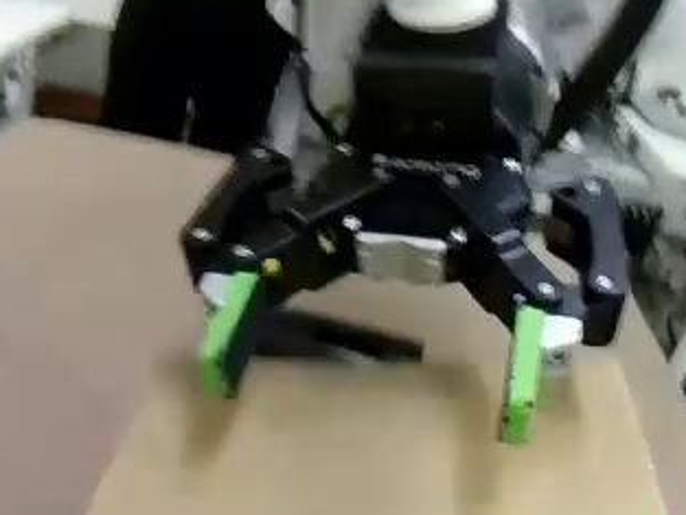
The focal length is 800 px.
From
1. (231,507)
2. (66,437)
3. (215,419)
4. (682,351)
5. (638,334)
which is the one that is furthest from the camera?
(682,351)

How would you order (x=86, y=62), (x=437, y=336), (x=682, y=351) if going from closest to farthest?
(x=437, y=336), (x=682, y=351), (x=86, y=62)

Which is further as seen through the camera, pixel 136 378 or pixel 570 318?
pixel 136 378

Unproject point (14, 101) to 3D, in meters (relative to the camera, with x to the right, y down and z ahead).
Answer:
(-0.648, -0.326, 1.482)

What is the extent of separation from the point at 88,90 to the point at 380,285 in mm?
2291

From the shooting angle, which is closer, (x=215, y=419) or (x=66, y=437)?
(x=215, y=419)

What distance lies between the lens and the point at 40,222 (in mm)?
551

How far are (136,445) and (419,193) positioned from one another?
13.4 cm

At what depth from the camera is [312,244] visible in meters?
0.280

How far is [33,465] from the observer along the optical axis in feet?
1.140

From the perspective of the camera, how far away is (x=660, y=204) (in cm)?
162.9

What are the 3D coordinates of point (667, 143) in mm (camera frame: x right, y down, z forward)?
(776, -292, 1805)

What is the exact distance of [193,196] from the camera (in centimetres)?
64.5

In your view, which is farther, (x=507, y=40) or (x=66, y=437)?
(x=66, y=437)

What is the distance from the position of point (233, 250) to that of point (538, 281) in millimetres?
103

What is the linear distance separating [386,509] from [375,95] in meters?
0.145

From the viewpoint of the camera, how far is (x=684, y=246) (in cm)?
226.5

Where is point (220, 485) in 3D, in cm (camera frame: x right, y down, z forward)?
(-4.0, 7.4, 25.0)

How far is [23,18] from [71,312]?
75.0cm

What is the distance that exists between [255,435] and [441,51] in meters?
0.152

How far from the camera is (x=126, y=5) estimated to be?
4.541 ft

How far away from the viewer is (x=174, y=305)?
49.7cm

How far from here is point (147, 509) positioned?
23.6cm
